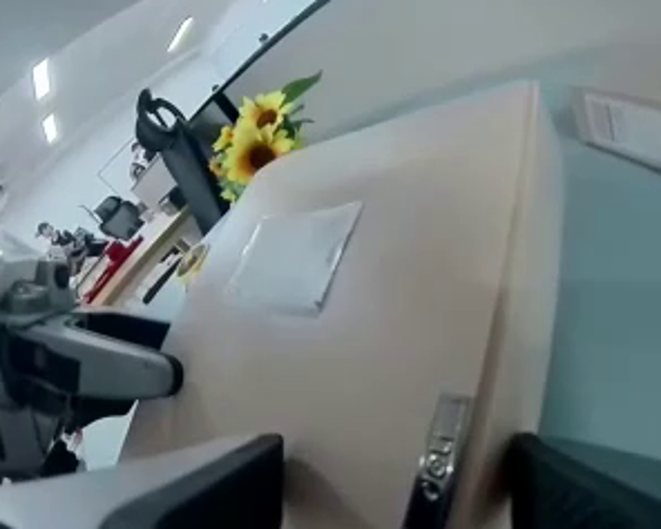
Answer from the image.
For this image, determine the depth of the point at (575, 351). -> That's 14.2 centimeters.
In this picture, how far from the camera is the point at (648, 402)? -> Around 10.2 centimeters.
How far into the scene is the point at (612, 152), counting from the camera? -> It's roughly 20.6 centimeters from the lens.
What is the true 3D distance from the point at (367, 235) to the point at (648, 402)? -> It comes to 14.7 centimeters.
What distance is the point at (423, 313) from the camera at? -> About 9.4 centimeters from the camera.
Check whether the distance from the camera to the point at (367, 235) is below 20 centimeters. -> Yes
